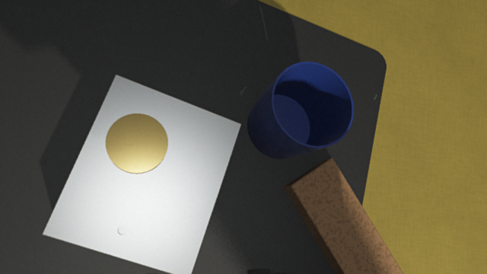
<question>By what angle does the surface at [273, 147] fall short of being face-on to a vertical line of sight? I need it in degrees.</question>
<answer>About 88°.</answer>
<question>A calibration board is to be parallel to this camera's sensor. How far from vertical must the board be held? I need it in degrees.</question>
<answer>About 71°.</answer>
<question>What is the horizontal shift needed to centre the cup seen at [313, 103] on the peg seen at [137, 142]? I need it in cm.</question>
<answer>About 11.4 cm.</answer>
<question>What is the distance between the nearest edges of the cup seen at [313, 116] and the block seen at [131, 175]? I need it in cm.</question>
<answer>About 1.4 cm.</answer>
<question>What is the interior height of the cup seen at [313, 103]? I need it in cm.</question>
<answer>About 6.2 cm.</answer>
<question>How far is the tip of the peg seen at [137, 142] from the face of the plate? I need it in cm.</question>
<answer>About 0.8 cm.</answer>
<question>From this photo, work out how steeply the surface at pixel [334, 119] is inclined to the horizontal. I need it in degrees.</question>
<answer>About 89°.</answer>
